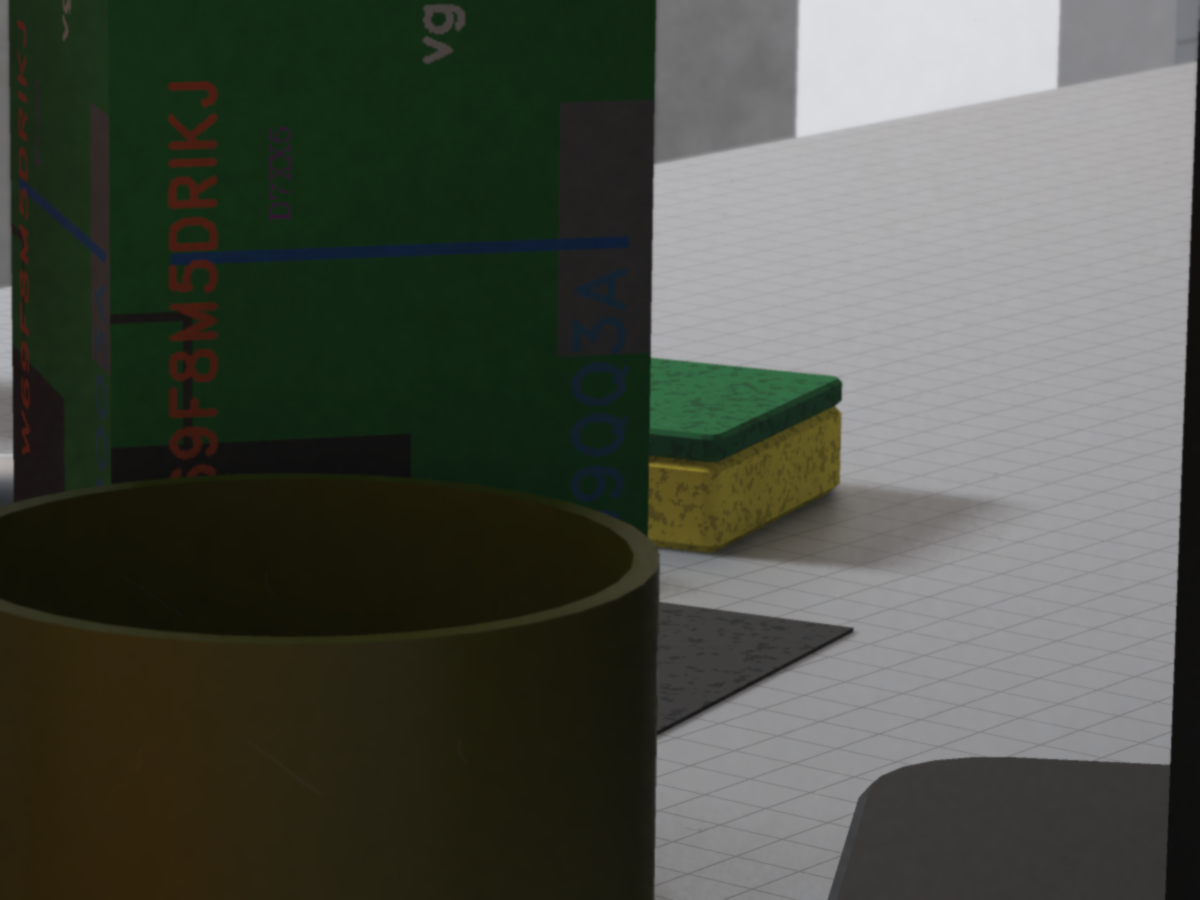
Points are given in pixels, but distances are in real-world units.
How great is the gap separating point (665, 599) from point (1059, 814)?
199 millimetres

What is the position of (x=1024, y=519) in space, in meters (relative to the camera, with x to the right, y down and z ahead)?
(0.093, 0.015, 1.131)

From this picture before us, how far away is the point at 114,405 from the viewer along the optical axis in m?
0.637

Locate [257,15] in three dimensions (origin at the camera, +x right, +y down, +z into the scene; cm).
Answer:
(-4.2, -5.3, 63.2)

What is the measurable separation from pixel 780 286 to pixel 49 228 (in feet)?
2.440

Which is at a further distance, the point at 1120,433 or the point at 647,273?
the point at 1120,433

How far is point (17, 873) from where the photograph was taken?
0.571 m

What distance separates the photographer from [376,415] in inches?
25.46

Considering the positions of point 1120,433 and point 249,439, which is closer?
point 249,439

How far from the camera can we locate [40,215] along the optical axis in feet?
2.219

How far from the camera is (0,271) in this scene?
14.103 feet

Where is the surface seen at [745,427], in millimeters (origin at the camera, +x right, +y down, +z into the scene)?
(31, -5, 1101)

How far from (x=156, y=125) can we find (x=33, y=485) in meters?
0.078

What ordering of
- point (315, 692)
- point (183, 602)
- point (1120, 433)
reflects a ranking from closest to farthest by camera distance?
point (315, 692) < point (183, 602) < point (1120, 433)

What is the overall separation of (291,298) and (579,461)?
44 mm

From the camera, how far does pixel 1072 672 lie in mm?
1002

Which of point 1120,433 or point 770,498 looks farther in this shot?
point 1120,433

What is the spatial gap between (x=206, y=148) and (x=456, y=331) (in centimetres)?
4.0

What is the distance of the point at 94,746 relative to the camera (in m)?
0.561

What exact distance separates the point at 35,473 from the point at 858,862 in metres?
0.202

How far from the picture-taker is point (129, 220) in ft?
2.074

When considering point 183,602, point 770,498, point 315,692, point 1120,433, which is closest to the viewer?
point 315,692

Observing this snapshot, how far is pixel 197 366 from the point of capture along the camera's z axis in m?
0.639
